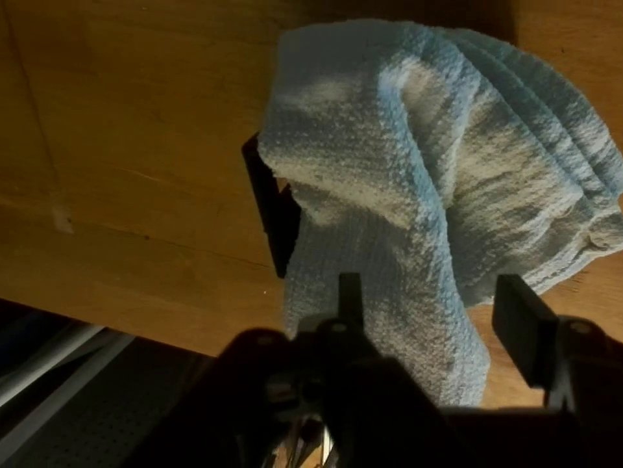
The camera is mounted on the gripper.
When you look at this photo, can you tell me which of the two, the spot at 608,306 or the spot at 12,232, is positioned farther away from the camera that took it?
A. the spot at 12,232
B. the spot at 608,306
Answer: A
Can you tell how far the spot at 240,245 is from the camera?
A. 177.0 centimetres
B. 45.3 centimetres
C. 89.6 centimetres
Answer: B
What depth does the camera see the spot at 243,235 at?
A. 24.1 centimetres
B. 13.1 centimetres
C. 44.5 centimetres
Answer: C
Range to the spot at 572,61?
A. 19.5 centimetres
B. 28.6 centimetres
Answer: B
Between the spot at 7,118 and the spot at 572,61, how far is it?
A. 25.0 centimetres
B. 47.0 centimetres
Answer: B
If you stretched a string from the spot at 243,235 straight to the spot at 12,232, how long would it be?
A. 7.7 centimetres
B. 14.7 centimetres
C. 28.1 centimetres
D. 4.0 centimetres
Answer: C
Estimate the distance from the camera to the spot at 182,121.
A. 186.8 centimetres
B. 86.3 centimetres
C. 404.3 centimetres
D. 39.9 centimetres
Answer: D
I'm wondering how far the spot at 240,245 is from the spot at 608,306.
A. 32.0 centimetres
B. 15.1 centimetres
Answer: A
